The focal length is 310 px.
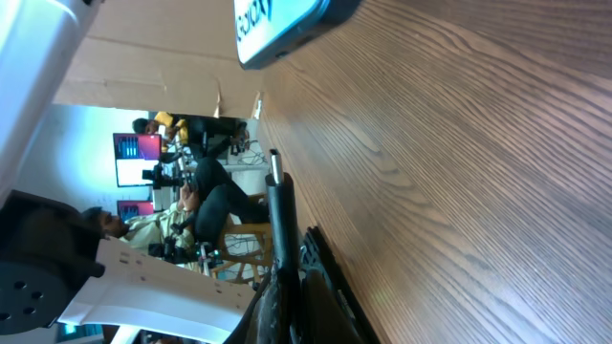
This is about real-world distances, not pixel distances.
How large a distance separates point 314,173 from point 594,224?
39.4 centimetres

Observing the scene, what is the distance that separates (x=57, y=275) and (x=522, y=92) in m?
0.39

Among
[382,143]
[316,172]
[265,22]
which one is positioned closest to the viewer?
[265,22]

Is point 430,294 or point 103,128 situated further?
point 103,128

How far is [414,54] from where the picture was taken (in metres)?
0.35

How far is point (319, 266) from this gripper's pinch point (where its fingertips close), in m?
0.42

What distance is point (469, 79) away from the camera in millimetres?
290

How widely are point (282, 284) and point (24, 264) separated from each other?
0.23m

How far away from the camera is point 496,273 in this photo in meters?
0.27

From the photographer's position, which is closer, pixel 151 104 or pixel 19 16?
pixel 19 16

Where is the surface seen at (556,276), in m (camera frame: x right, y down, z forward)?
(0.188, 0.079, 0.229)

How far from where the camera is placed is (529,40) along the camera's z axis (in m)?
0.24

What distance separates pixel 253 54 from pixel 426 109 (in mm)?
285

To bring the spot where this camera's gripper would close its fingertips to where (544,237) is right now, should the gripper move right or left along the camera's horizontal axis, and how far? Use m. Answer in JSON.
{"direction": "right", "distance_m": 0.185}

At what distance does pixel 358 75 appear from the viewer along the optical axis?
0.44m

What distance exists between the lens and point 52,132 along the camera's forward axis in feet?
10.21

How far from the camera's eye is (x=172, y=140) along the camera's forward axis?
9.992 feet

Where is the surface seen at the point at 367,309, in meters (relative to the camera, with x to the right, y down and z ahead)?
(0.088, 0.191, 0.425)

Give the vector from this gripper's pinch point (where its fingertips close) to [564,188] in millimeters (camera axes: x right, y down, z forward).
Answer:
(191, -22, 129)

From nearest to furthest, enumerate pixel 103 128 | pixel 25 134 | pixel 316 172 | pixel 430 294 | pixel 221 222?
1. pixel 25 134
2. pixel 430 294
3. pixel 316 172
4. pixel 221 222
5. pixel 103 128

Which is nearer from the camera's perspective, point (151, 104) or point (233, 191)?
point (151, 104)

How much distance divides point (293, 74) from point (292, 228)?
59.4 centimetres

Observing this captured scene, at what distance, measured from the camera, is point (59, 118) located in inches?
122.39

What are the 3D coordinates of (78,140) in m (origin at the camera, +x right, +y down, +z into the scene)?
(-2.311, -0.305, 3.165)

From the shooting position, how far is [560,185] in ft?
0.74

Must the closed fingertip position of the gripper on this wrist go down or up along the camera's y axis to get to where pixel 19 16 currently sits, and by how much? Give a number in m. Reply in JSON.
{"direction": "up", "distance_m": 0.122}

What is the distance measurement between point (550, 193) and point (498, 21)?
0.495ft
